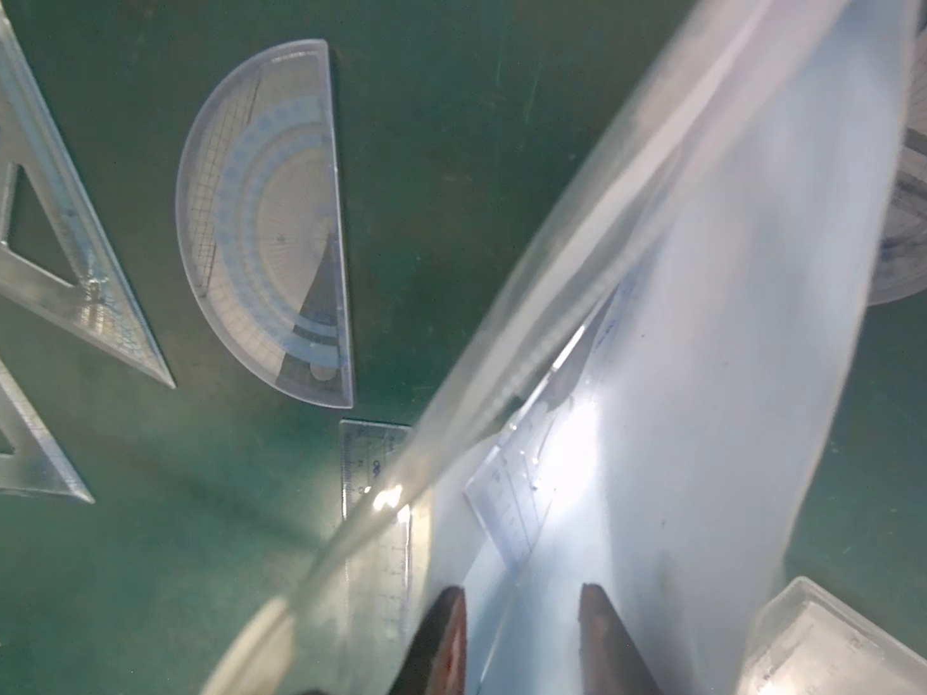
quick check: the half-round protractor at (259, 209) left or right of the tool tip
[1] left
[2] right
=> 1
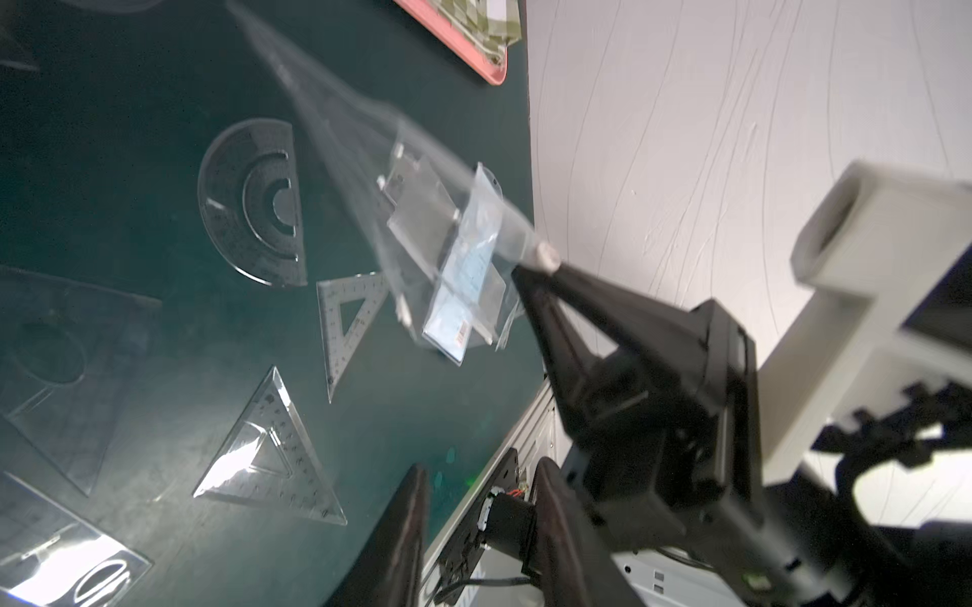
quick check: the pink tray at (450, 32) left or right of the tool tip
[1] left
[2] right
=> 1
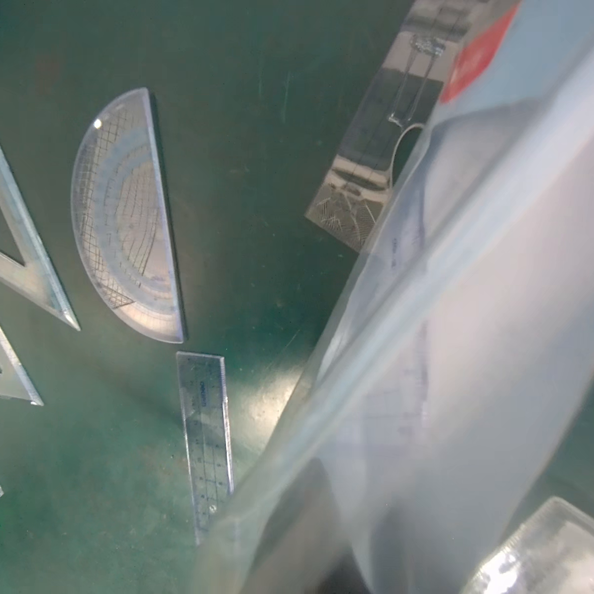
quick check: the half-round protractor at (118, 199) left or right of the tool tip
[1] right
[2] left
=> 2
